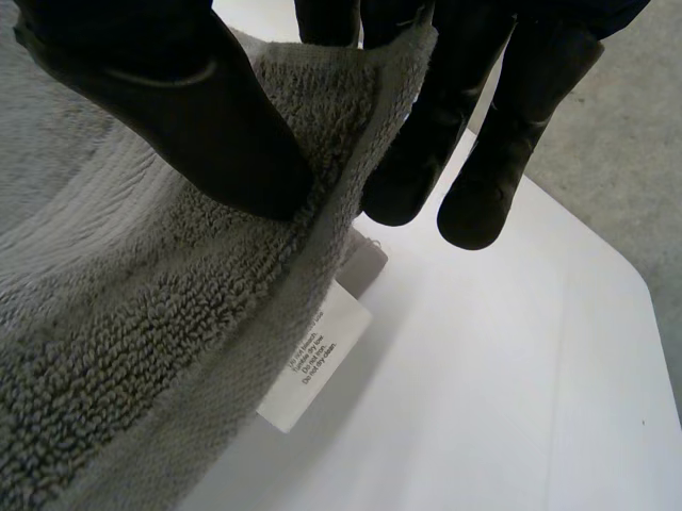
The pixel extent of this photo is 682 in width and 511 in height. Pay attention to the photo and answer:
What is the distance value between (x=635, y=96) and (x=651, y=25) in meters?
0.07

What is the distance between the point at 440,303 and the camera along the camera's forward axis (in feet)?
0.94

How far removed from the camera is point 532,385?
0.910 ft

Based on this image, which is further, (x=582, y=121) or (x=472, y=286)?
(x=582, y=121)

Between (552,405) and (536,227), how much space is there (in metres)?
0.24

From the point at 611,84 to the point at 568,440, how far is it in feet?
1.41

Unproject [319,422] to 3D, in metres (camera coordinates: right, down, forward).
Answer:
(-0.008, 0.077, 0.189)

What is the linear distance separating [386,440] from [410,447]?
0.046ft

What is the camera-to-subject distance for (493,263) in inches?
14.02

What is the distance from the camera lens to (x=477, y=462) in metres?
0.22

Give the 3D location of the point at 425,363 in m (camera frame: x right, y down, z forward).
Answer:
(0.051, 0.065, 0.243)

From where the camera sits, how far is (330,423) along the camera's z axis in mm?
191

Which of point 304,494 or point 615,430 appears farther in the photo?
point 615,430

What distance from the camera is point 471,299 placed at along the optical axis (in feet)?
1.00

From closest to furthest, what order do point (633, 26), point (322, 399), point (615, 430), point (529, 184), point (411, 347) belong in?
point (322, 399)
point (411, 347)
point (615, 430)
point (633, 26)
point (529, 184)

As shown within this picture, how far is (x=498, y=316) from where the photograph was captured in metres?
0.31

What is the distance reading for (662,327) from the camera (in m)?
0.58

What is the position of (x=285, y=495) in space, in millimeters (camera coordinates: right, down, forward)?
(-20, 95, 163)

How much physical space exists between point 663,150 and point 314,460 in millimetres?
549

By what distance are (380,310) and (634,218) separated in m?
0.46

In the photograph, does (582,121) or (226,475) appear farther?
(582,121)

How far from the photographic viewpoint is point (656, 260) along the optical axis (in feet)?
1.79

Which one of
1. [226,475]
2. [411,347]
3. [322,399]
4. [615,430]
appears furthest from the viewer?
[615,430]
